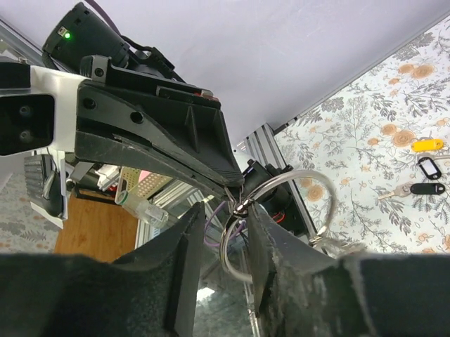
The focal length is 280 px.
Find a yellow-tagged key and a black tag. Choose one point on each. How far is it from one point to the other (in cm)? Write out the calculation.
Yellow-tagged key: at (430, 144), depth ≈ 49.3 cm
Black tag: at (427, 164), depth ≈ 47.9 cm
Difference in the image plane ≈ 4.1 cm
Depth difference = 49.3 - 47.9 = 1.4 cm
Distance = sqrt(difference in the image plane^2 + depth difference^2) = sqrt(4.1^2 + 1.4^2) = 4.3 cm
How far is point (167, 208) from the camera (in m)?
0.924
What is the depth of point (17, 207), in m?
2.044
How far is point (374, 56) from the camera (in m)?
0.721
